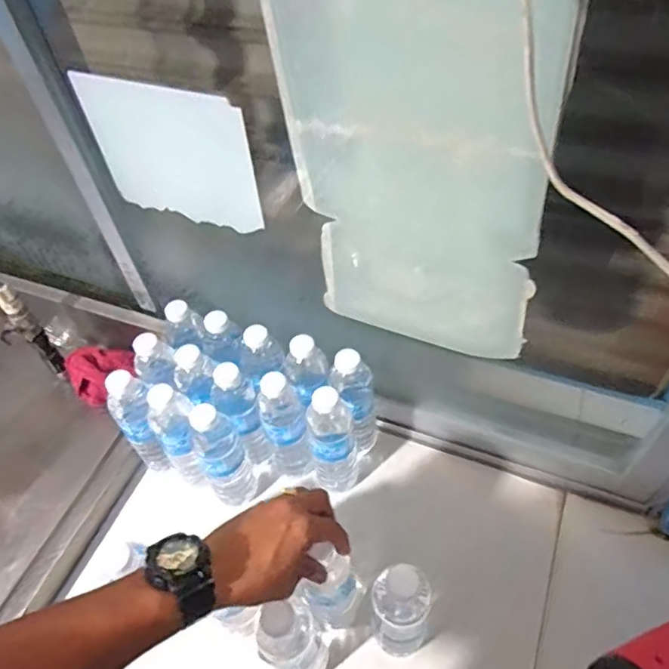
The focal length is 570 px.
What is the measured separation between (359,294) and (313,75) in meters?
0.254

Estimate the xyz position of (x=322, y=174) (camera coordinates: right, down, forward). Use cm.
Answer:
(-1.2, -15.6, 55.1)

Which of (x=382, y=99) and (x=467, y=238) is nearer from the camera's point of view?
(x=382, y=99)

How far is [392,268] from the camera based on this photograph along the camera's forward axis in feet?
1.965

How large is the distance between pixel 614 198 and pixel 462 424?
1.168ft

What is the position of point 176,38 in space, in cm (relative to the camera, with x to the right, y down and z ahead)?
(-23.3, -43.6, 83.6)

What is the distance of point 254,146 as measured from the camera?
87.1cm

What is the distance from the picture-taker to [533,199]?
1.558 ft

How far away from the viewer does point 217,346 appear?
783 millimetres

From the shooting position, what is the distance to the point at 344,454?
27.94 inches

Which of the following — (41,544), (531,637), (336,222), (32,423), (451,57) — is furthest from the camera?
(32,423)

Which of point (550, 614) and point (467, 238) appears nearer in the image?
point (467, 238)

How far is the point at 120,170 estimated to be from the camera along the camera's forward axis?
67.5 cm

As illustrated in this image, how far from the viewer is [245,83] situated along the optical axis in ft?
2.641

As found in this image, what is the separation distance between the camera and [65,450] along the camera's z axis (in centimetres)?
82.8

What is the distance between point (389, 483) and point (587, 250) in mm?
435

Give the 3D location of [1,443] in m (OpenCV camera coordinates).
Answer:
(-0.490, 0.160, 0.833)

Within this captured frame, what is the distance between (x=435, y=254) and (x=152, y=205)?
35.6 cm

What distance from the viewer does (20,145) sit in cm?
87.7

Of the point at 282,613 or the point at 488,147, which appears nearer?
the point at 488,147

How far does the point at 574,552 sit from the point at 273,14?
26.67 inches

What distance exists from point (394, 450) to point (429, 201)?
422 mm

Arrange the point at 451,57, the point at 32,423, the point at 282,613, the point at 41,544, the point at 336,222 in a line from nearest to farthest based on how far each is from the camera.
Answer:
1. the point at 451,57
2. the point at 282,613
3. the point at 336,222
4. the point at 41,544
5. the point at 32,423
